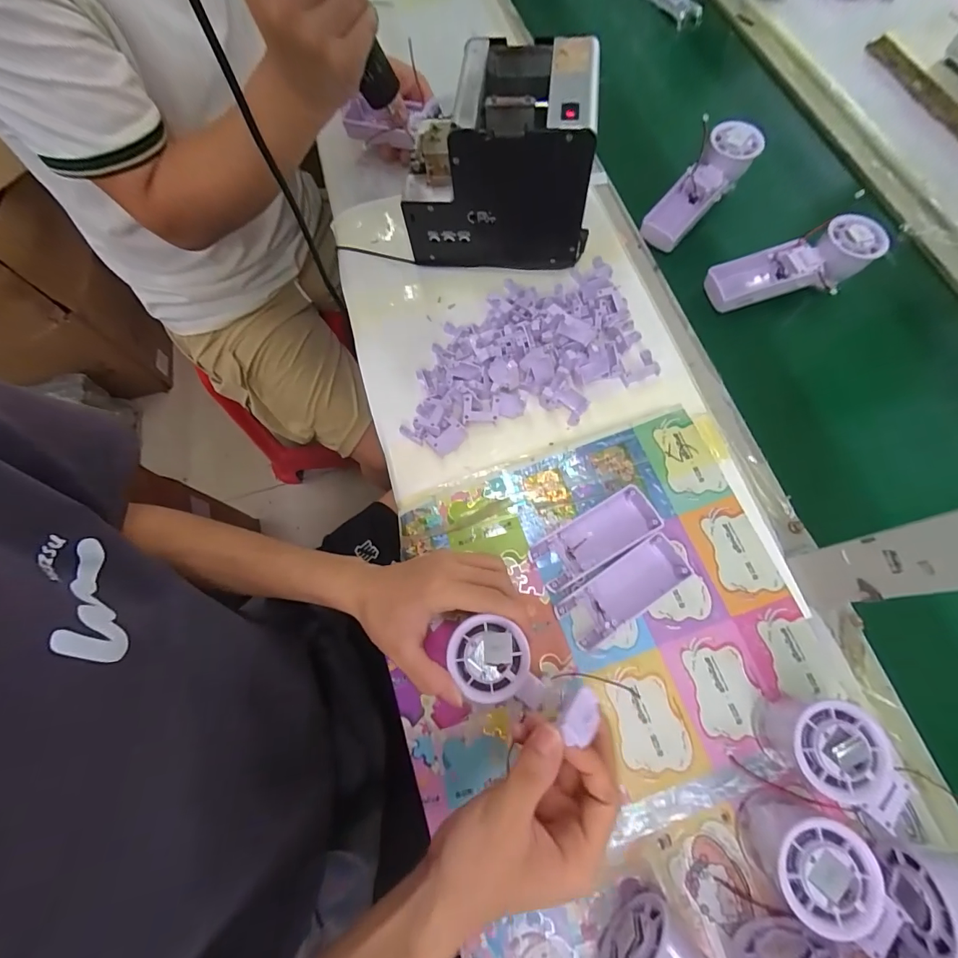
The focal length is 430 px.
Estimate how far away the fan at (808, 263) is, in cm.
46.8
